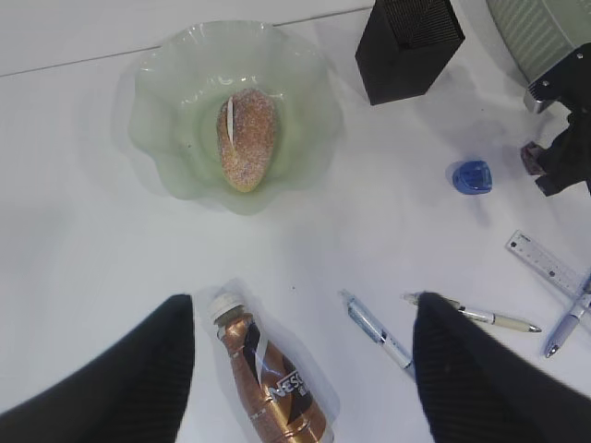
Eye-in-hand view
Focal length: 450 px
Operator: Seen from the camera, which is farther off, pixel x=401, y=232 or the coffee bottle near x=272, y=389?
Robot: Pixel x=401, y=232.
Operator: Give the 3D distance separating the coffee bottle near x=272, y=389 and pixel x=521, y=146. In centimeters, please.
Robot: 40.3 cm.
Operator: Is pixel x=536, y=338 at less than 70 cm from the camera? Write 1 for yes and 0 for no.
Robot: 1
